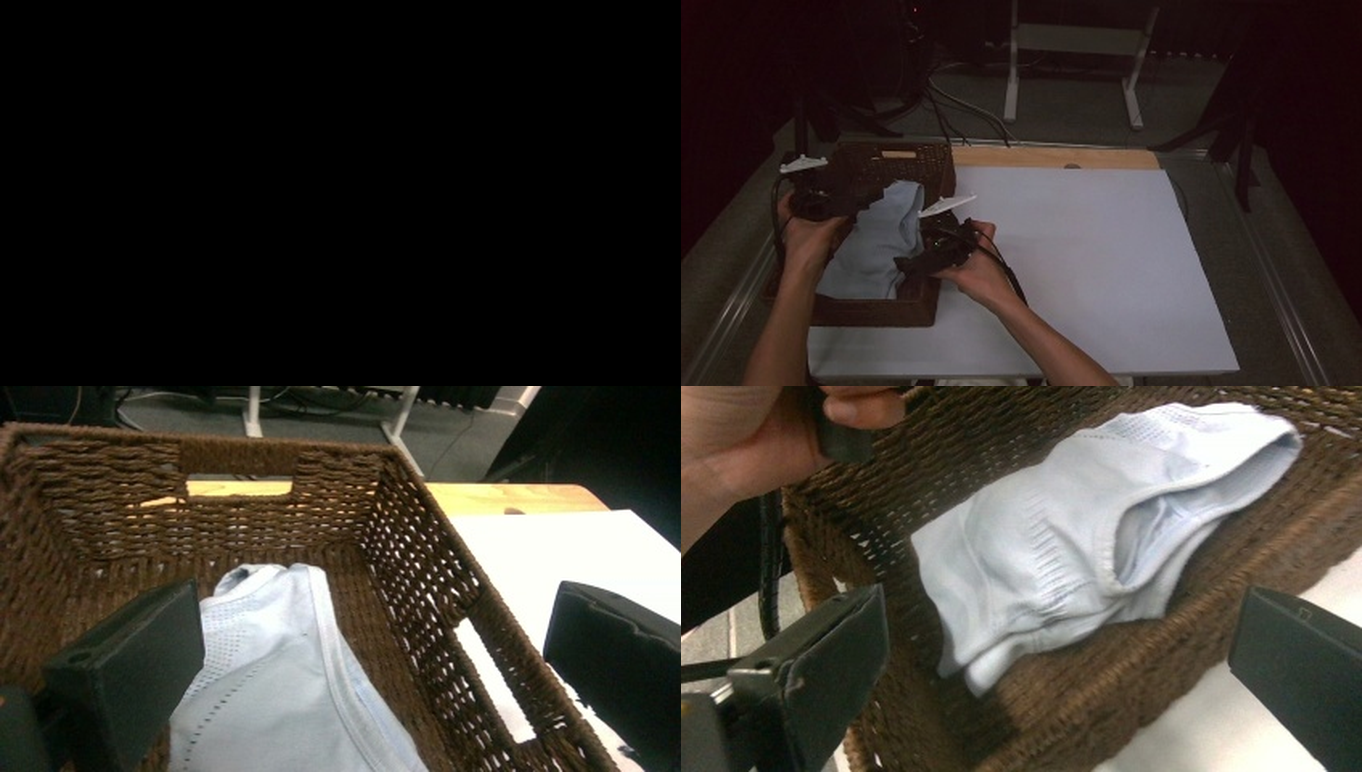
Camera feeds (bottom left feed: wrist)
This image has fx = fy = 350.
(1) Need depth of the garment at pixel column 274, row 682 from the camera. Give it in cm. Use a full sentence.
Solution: The depth of the garment at pixel column 274, row 682 is 20.6 centimetres.
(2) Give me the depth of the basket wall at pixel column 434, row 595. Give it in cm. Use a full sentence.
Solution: The distance from the camera to the basket wall at pixel column 434, row 595 is 26.1 centimetres.
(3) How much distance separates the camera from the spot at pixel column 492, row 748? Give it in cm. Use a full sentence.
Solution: From where the picture was taken, the spot at pixel column 492, row 748 is about 22.0 centimetres away.
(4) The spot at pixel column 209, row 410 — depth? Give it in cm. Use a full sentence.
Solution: The estimated depth of the spot at pixel column 209, row 410 from the camera is 164.0 centimetres.
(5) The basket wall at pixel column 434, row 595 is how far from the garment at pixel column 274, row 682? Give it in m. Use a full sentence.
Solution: The Euclidean distance from the garment at pixel column 274, row 682 to the basket wall at pixel column 434, row 595 measures 0.132 metres.
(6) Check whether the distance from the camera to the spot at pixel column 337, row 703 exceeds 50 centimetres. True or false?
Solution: False
